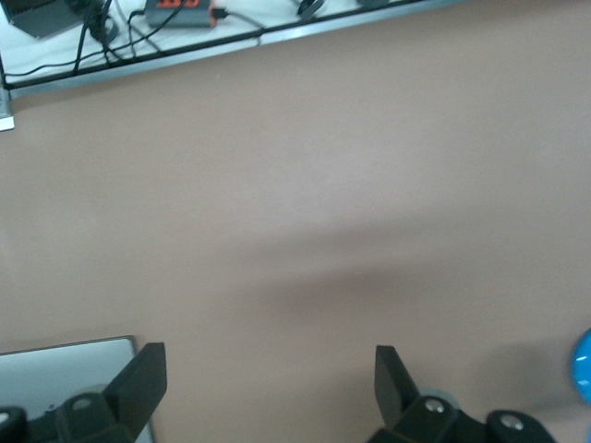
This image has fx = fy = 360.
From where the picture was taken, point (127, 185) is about 53.8 cm away.
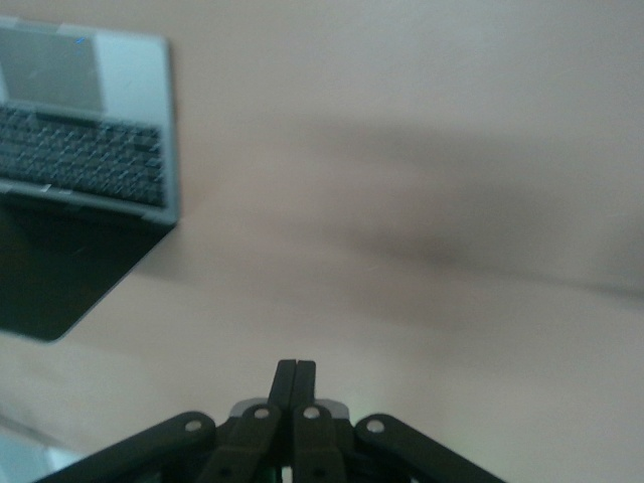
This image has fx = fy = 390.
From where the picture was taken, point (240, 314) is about 54.8 cm away.
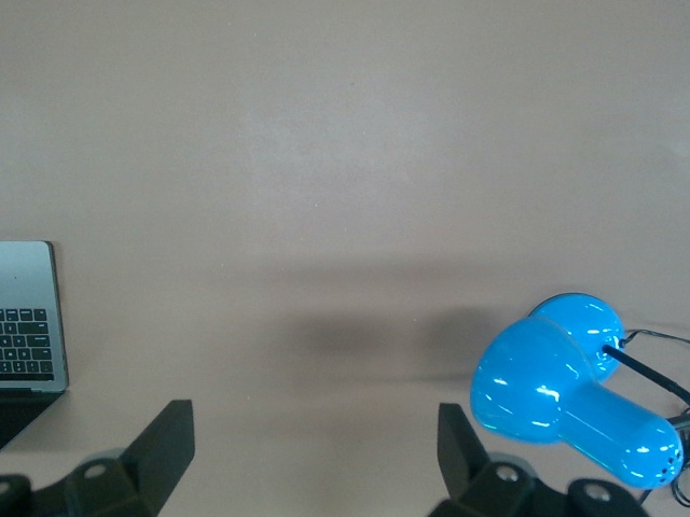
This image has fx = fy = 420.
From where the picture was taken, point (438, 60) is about 51.6 cm away.
